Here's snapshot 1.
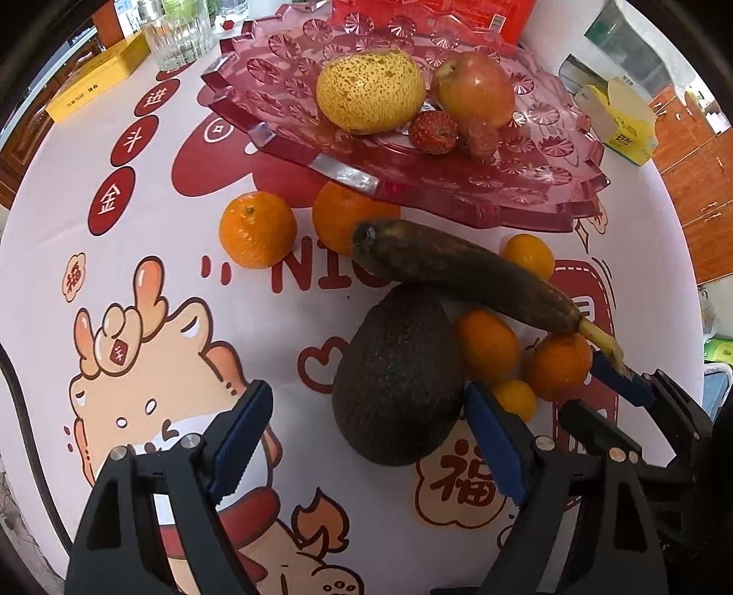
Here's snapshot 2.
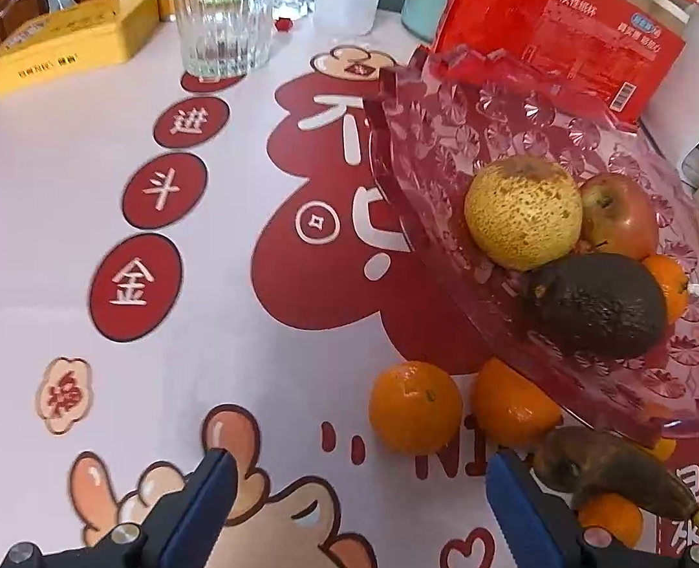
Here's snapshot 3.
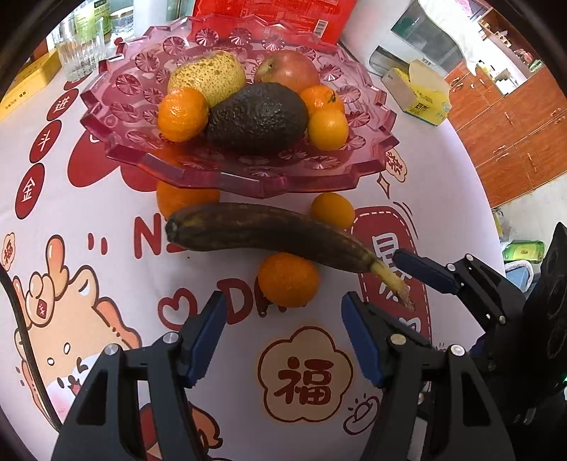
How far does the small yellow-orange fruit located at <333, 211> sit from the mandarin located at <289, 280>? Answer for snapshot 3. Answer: ~0.066 metres
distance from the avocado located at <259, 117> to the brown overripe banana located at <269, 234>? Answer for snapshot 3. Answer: ~0.077 metres
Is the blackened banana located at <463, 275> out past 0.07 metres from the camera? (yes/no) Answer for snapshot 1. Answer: yes
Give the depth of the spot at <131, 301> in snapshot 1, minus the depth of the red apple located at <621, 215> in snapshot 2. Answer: -0.071 metres
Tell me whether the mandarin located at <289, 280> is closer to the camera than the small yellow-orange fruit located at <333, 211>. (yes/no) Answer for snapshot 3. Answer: yes
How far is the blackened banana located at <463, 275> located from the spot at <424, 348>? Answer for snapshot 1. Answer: ~0.042 metres
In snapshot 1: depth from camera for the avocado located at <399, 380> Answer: ~0.098 metres
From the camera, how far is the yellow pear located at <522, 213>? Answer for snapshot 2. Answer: ~0.183 metres
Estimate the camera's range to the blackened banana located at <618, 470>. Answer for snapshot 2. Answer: ~0.142 metres
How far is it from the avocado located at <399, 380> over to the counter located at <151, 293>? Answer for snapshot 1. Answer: ~0.152 metres
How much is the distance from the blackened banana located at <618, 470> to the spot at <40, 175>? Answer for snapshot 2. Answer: ~0.399 metres
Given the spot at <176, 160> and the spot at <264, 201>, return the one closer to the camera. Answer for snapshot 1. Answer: the spot at <264, 201>
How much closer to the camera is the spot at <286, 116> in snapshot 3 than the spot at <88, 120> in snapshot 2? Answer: 0.120 metres
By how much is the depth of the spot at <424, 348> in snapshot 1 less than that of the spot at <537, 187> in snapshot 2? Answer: 0.080 metres
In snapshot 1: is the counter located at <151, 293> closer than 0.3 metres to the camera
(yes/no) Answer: yes
